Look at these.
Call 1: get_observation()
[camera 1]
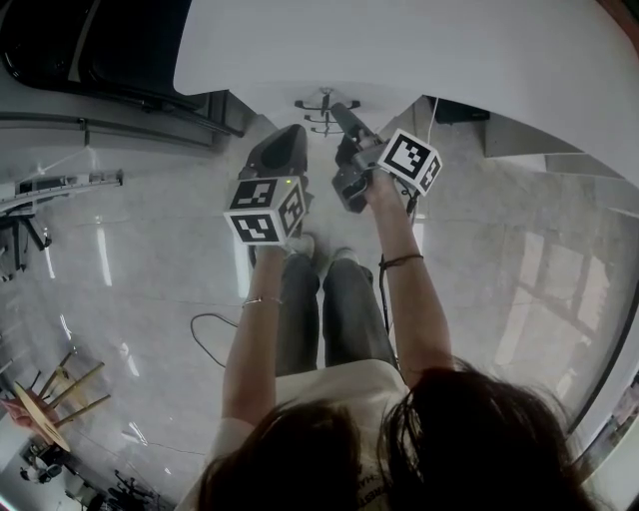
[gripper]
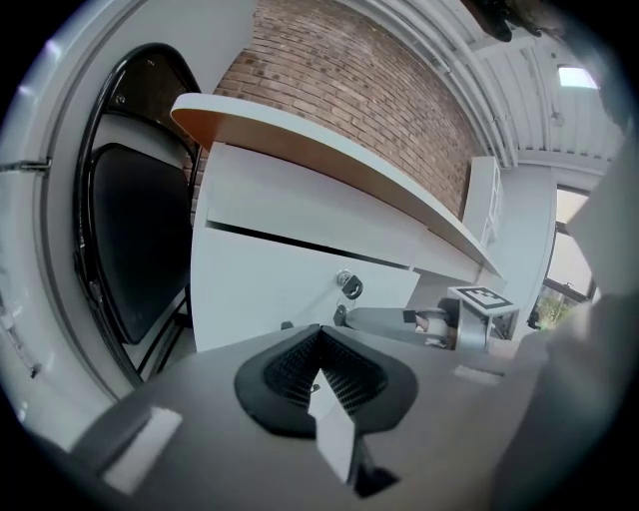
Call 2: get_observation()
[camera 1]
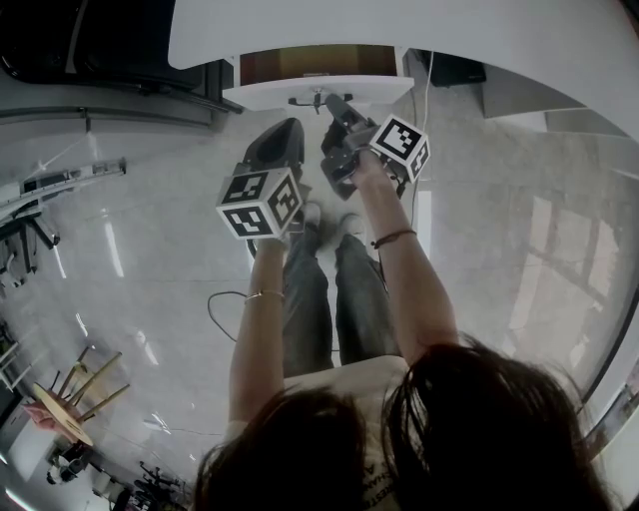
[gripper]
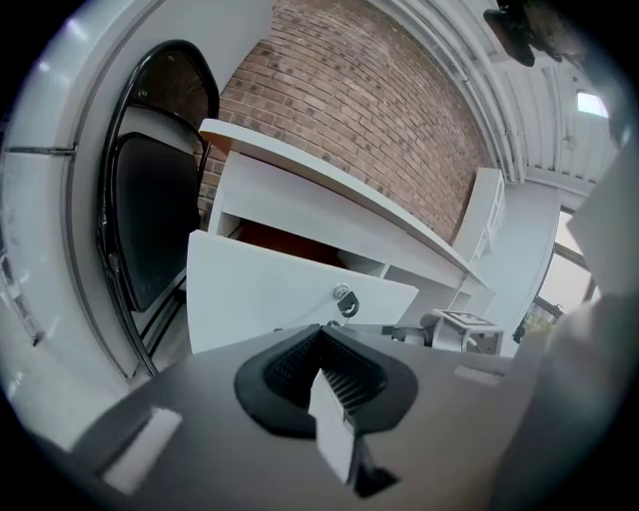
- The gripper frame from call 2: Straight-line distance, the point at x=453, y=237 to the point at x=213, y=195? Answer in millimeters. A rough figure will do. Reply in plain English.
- Close to 2159 millimetres.
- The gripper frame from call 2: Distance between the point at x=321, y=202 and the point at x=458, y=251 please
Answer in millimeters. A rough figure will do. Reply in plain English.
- Close to 1722 millimetres.
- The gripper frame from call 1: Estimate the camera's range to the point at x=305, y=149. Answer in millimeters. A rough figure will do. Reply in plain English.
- Roughly 107 millimetres.
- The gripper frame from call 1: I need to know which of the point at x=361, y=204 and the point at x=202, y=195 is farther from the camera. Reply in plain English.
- the point at x=361, y=204
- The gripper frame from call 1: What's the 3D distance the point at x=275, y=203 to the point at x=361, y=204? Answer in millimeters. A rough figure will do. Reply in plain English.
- Approximately 104 millimetres.
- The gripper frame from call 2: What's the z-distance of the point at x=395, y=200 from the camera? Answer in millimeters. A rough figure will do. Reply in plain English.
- Approximately 922 millimetres.
